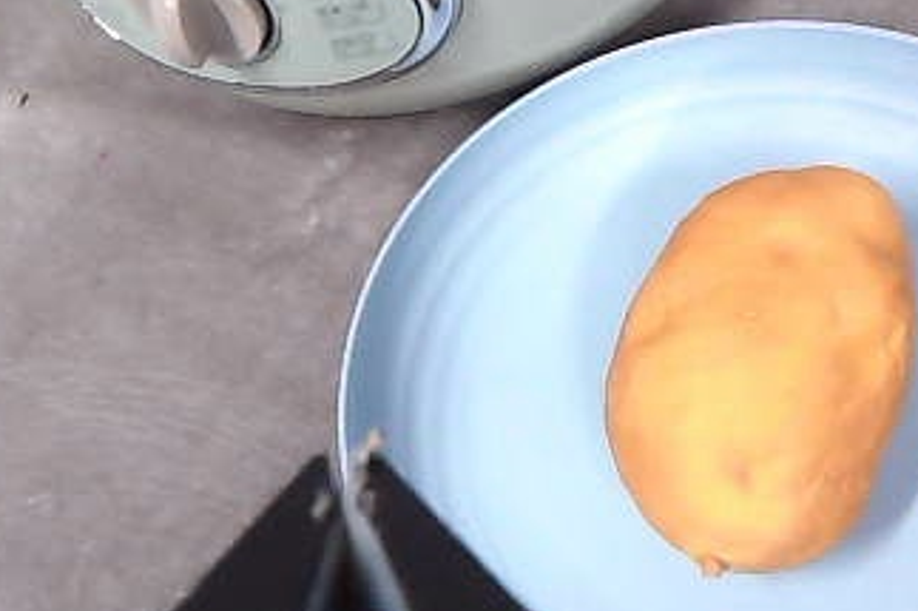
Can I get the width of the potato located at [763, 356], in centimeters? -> 6.0 centimeters
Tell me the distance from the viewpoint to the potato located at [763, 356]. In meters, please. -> 0.265 meters
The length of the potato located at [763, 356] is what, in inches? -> 3.6 inches
